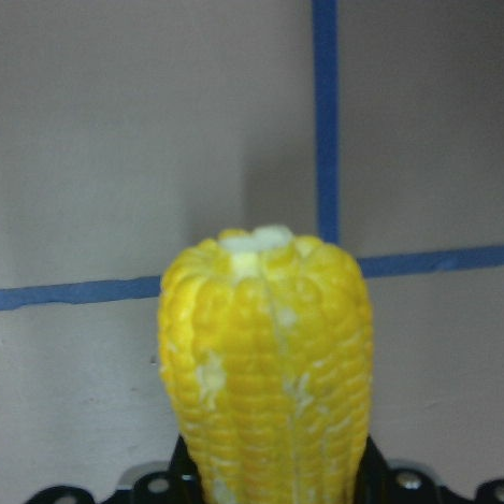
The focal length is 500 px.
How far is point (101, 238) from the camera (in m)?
0.220
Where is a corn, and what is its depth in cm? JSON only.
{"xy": [265, 314], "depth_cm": 10.8}
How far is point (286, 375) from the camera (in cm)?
10.7
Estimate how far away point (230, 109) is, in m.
0.208
